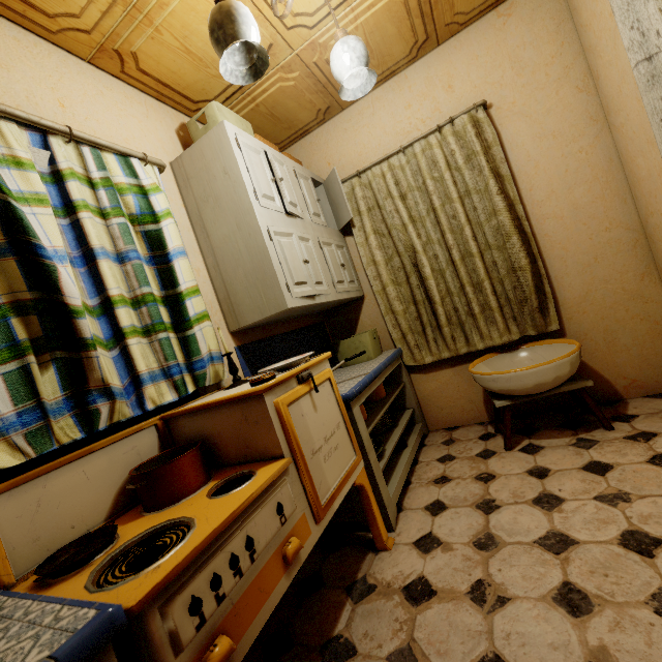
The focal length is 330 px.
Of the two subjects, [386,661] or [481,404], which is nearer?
[386,661]

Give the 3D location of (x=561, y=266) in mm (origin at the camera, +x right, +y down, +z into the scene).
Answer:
(1674, -470, 2408)

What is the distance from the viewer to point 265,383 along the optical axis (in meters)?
1.35

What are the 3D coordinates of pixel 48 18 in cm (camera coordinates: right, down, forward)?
(-129, -142, 150)

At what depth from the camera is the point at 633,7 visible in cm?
157

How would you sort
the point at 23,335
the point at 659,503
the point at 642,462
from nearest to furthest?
the point at 23,335
the point at 659,503
the point at 642,462

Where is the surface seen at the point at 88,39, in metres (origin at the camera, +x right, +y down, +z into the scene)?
(-1.21, -1.45, 1.65)

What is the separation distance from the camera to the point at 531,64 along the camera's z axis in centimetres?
230

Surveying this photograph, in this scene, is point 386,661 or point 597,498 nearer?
point 386,661

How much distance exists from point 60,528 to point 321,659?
1.05 meters

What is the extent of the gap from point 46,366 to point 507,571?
194cm

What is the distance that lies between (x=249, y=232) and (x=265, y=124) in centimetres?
140

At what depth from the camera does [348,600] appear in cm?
148

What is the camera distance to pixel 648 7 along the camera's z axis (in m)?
1.49

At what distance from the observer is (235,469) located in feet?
4.27

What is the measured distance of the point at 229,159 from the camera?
1.88 meters

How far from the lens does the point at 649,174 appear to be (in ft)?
6.32

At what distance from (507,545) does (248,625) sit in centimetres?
117

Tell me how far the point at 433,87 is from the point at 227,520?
3.12 m

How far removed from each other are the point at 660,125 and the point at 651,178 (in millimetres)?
429

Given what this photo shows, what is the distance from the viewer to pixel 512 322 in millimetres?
2514

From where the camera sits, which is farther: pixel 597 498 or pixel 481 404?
pixel 481 404

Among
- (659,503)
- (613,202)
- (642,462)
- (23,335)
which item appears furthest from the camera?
(613,202)
